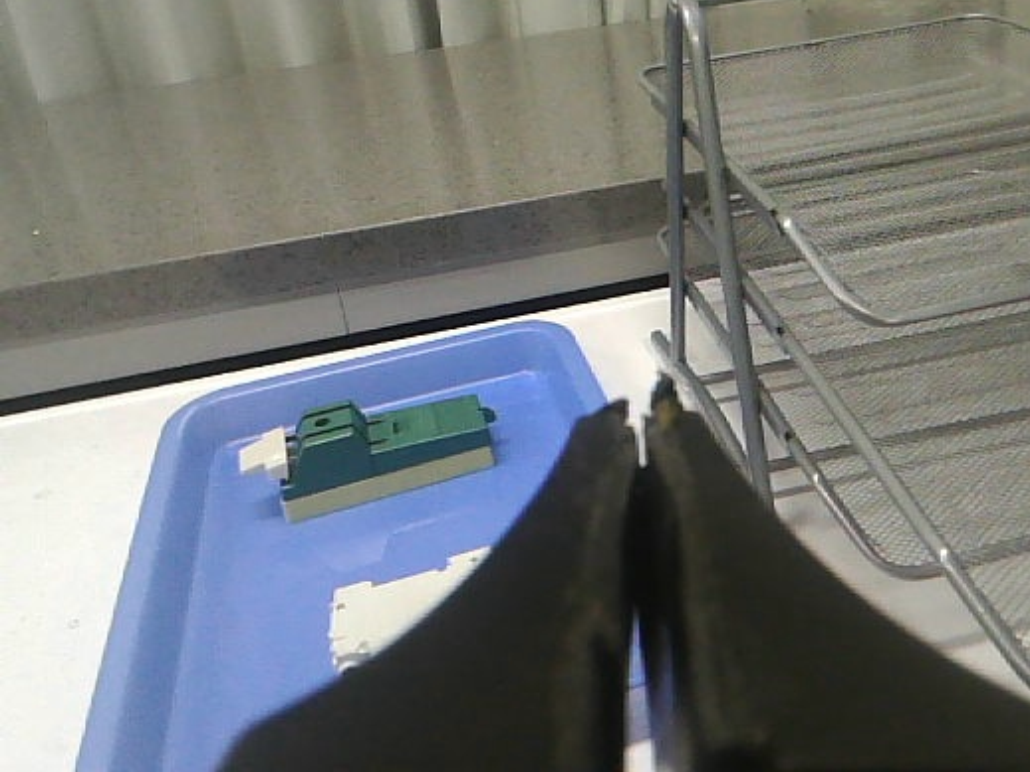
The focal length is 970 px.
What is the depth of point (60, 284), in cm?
67.4
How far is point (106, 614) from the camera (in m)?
0.505
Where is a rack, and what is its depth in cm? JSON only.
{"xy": [973, 237], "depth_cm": 47.0}
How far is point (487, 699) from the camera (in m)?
0.064
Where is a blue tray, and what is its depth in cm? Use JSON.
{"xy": [223, 612], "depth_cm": 49.2}
